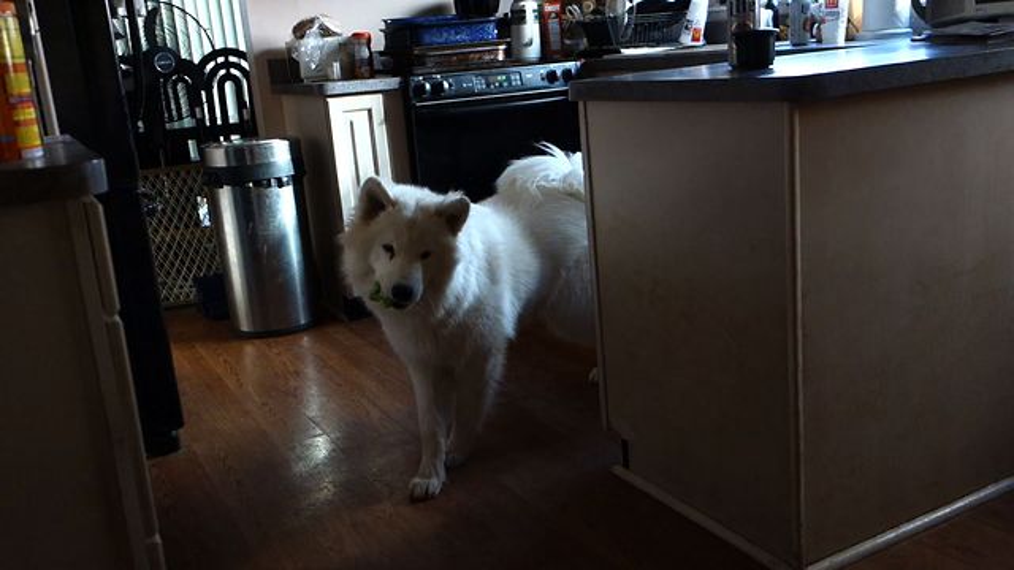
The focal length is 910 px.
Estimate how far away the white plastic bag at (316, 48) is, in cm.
357.6
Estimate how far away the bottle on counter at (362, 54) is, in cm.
358.0
